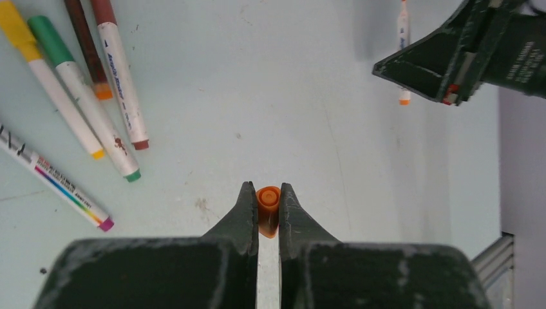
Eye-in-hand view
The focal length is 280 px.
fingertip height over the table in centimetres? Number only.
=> 11
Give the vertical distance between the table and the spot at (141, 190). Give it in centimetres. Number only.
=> 0
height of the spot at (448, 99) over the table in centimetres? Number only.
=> 10
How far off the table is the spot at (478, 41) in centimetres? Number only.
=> 13
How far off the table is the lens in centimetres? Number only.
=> 24
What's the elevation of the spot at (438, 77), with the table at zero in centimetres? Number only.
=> 9
